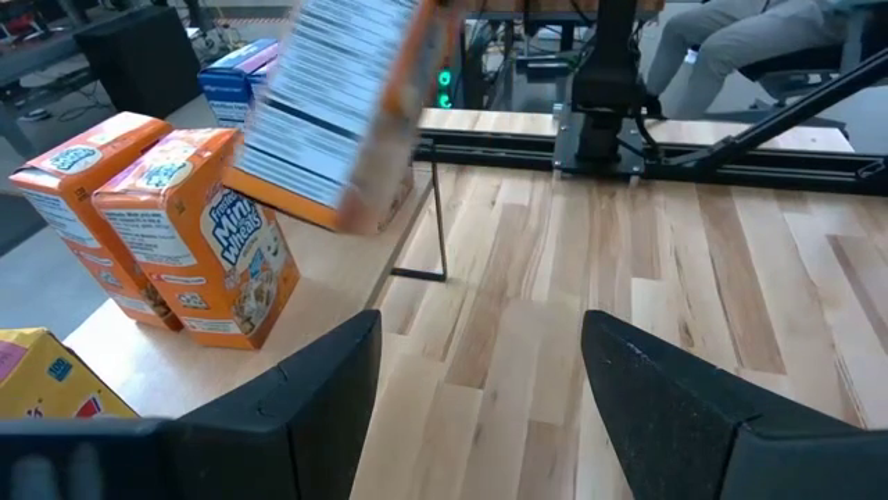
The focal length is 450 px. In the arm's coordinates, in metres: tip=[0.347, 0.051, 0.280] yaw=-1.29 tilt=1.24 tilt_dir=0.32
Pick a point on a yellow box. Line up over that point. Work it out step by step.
Yellow box: pixel (322, 164)
Going straight down, the gripper lands: below the picture
Error right in the picture ≈ -0.050 m
Error up in the picture ≈ 0.063 m
Picture right, in the arm's axes = (cos(yaw), sin(yaw)) = (cos(-1.29), sin(-1.29)) = (0.277, -0.961)
Picture up, in the arm's axes = (-sin(yaw), cos(yaw)) = (0.961, 0.277)
Move = error right × picture right + error up × picture up = -0.050 × (0.277, -0.961) + 0.063 × (0.961, 0.277) = (0.047, 0.066) m
Goal = tip + move = (0.347, 0.051) + (0.047, 0.066) = (0.394, 0.117) m
Distance to move = √(0.047² + 0.066²) = 0.081 m
Already lined up (within 0.02 m)? 0.081 ≥ 0.02, so no
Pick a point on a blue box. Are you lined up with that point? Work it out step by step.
Blue box: pixel (226, 84)
Going straight down, the gripper lands: below the picture
Error right in the picture ≈ -0.173 m
Error up in the picture ≈ 0.256 m
Picture right, in the arm's axes = (cos(yaw), sin(yaw)) = (cos(-1.29), sin(-1.29)) = (0.277, -0.961)
Picture up, in the arm's axes = (-sin(yaw), cos(yaw)) = (0.961, 0.277)
Move = error right × picture right + error up × picture up = -0.173 × (0.277, -0.961) + 0.256 × (0.961, 0.277) = (0.198, 0.237) m
Goal = tip + move = (0.347, 0.051) + (0.198, 0.237) = (0.545, 0.288) m
Distance to move = √(0.198² + 0.237²) = 0.309 m
Lined up (within 0.02 m)? 0.309 ≥ 0.02, so no
